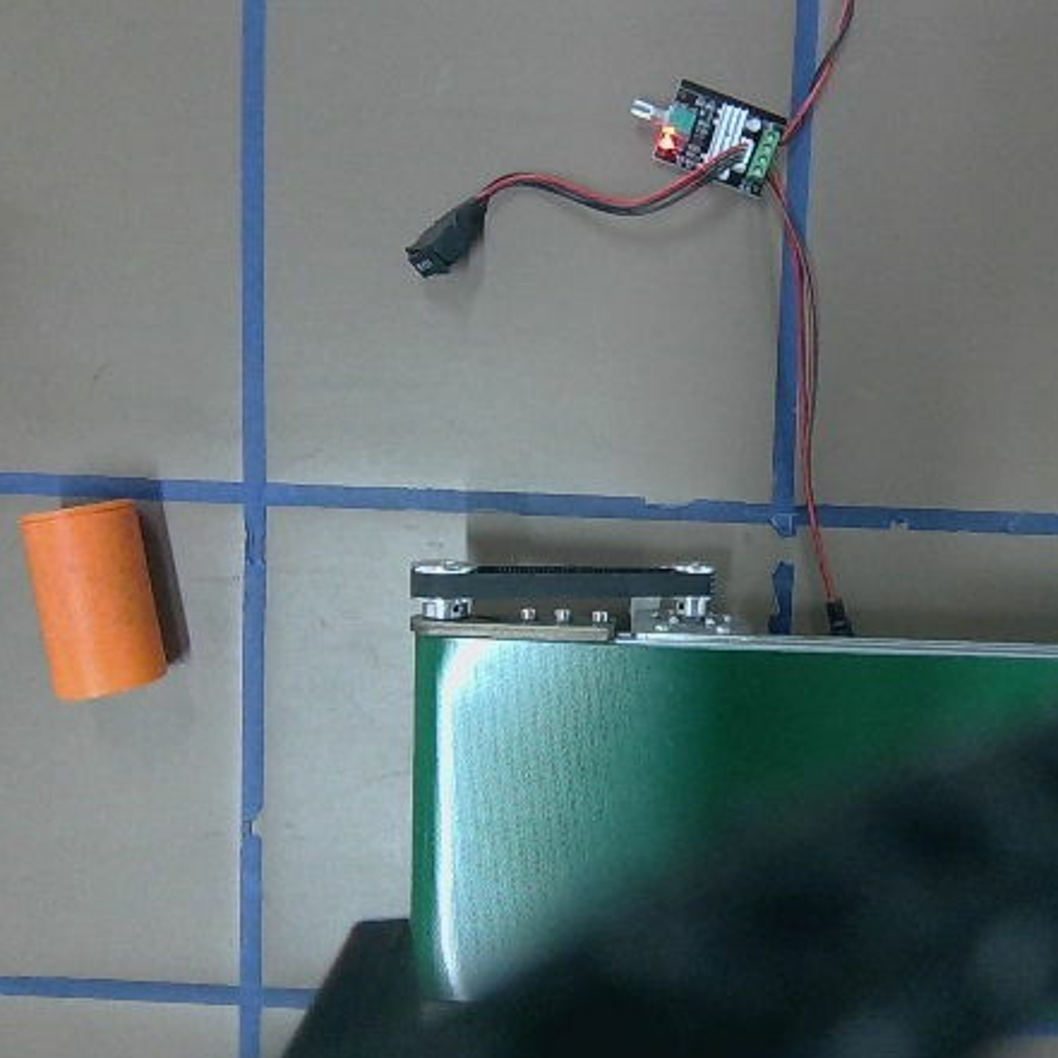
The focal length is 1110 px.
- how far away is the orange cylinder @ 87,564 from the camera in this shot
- 47.3 cm
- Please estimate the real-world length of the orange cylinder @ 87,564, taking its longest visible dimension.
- 8.0 cm
